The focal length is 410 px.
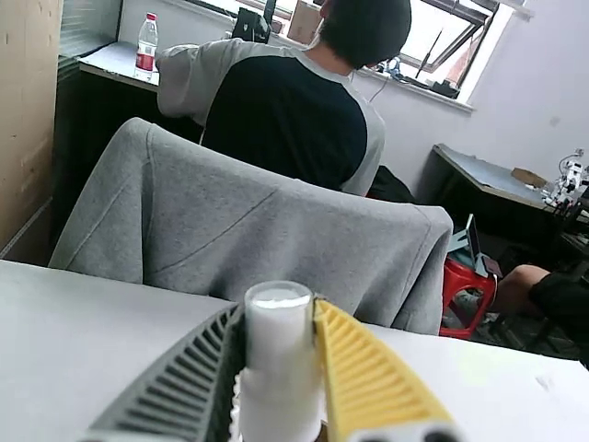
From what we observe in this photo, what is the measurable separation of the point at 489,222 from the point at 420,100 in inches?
29.96

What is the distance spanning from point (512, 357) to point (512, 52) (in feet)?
7.054

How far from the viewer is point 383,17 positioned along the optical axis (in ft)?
2.432

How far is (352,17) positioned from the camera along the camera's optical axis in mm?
750

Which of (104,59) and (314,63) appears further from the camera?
(104,59)

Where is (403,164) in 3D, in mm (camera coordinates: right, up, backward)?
(644, 357, -2474)

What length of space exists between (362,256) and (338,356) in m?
0.480

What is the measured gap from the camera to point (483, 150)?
8.086 ft

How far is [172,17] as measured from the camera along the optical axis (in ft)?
6.708

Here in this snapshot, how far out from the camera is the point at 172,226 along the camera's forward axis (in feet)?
1.750

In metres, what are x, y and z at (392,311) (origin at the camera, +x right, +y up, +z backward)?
(0.143, -0.128, -0.611)

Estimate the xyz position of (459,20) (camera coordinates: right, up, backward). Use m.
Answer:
(0.831, 1.030, -2.112)

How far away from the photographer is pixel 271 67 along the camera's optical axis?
0.785 m

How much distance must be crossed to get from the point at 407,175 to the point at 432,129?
297 millimetres

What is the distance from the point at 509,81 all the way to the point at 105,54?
2044 mm

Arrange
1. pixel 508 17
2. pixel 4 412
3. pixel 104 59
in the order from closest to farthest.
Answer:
pixel 4 412 < pixel 104 59 < pixel 508 17

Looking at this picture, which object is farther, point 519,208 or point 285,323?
point 519,208

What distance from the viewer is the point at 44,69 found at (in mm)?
935

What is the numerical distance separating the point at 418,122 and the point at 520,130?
61.2 centimetres

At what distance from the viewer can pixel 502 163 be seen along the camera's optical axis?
2.502 meters

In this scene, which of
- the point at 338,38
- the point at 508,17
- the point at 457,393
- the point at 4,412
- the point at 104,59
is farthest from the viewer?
the point at 508,17

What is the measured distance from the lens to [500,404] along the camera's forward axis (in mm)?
525
